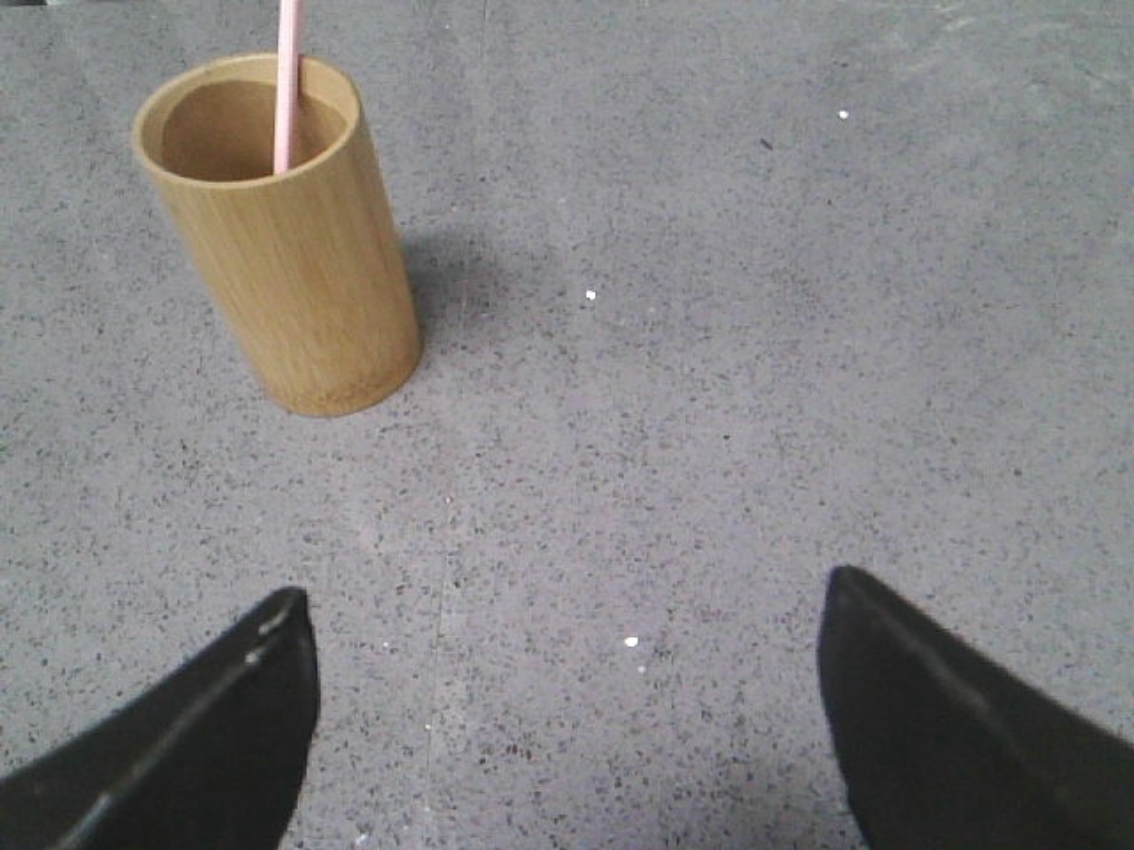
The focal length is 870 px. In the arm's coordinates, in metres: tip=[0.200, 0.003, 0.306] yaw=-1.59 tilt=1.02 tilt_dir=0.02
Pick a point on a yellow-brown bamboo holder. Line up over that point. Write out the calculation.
Yellow-brown bamboo holder: at (293, 248)
Going straight down, the gripper lands: below the image
Error right in the image ≈ -0.105 m
Error up in the image ≈ 0.191 m
Image right, in the arm's axes = (cos(yaw), sin(yaw)) = (cos(-1.59), sin(-1.59)) = (-0.019, -1.000)
Image up, in the arm's axes = (-sin(yaw), cos(yaw)) = (1.000, -0.019)
Move = error right × image right + error up × image up = -0.105 × (-0.019, -1.000) + 0.191 × (1.000, -0.019) = (0.193, 0.101) m
Target = tip + move = (0.200, 0.003) + (0.193, 0.101) = (0.393, 0.104) m
Distance to move = √(0.193² + 0.101²) = 0.218 m
Lined up before the move (within 0.02 m)? 0.218 ≥ 0.02, so no
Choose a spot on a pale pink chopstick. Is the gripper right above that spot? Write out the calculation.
Pale pink chopstick: at (293, 36)
Going straight down, the gripper lands: below the image
Error right in the image ≈ -0.104 m
Error up in the image ≈ 0.263 m
Image right, in the arm's axes = (cos(yaw), sin(yaw)) = (cos(-1.59), sin(-1.59)) = (-0.019, -1.000)
Image up, in the arm's axes = (-sin(yaw), cos(yaw)) = (1.000, -0.019)
Move = error right × image right + error up × image up = -0.104 × (-0.019, -1.000) + 0.263 × (1.000, -0.019) = (0.265, 0.099) m
Target = tip + move = (0.200, 0.003) + (0.265, 0.099) = (0.465, 0.102) m
Distance to move = √(0.265² + 0.099²) = 0.283 m
Lined up (within 0.02 m)? 0.283 ≥ 0.02, so no
